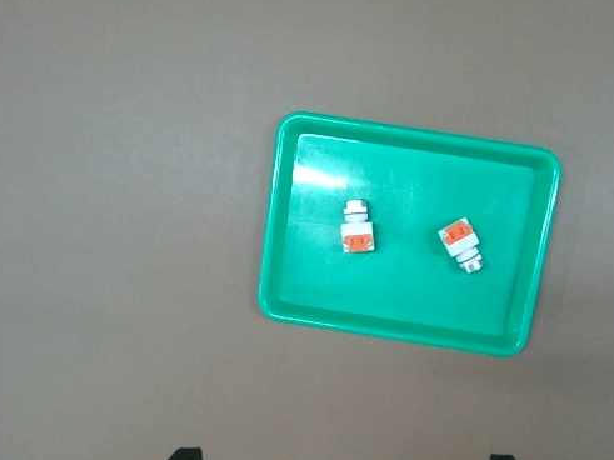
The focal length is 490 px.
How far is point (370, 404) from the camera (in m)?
0.640
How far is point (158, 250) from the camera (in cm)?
61.5
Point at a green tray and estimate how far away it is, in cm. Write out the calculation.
Pixel: (420, 180)
Opposite edges: (269, 214), (542, 255)
Size in the image = sqrt((542 - 269)**2 + (255 - 214)**2) = 276 px
Physical size ~ 33.2 cm
Depth = focal length * physical size / size in the image = 490 * 33.2 / 276 = 58.9 cm
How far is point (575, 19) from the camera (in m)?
0.555
